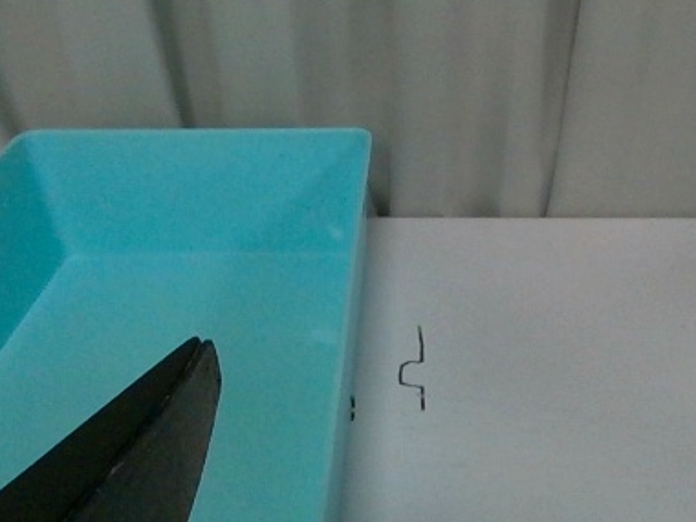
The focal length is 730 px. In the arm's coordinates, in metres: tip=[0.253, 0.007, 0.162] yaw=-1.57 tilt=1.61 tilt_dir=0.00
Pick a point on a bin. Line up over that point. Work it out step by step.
Bin: pixel (180, 138)
Going straight down, the gripper lands: below the picture
Offset right in the picture ≈ -0.179 m
Offset up in the picture ≈ 0.383 m
Picture right, in the arm's axes = (cos(yaw), sin(yaw)) = (cos(-1.57), sin(-1.57)) = (0.001, -1.000)
Picture up, in the arm's axes = (-sin(yaw), cos(yaw)) = (1.000, 0.001)
Move = offset right × picture right + offset up × picture up = -0.179 × (0.001, -1.000) + 0.383 × (1.000, 0.001) = (0.383, 0.179) m
Goal = tip + move = (0.253, 0.007) + (0.383, 0.179) = (0.636, 0.186) m
Distance to move = √(0.383² + 0.179²) = 0.423 m
Lined up already (within 0.02 m)? 0.423 ≥ 0.02, so no
